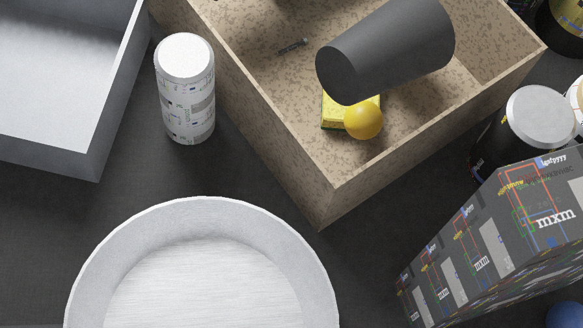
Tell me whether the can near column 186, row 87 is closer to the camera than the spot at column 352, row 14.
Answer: yes
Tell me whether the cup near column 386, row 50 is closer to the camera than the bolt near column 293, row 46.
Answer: yes
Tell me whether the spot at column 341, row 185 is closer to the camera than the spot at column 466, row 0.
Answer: yes
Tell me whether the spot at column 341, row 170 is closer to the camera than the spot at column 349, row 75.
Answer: no
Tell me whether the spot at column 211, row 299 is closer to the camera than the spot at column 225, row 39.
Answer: yes
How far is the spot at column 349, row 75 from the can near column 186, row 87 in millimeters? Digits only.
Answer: 143
